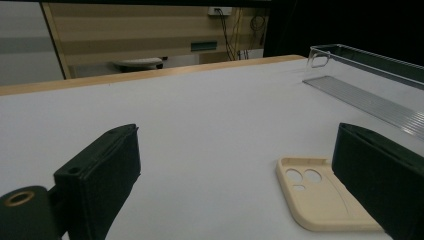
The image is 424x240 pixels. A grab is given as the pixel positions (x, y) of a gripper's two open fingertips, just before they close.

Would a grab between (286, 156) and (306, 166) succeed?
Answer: No

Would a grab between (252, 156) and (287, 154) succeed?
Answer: No

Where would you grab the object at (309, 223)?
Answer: [[266, 190], [307, 188]]

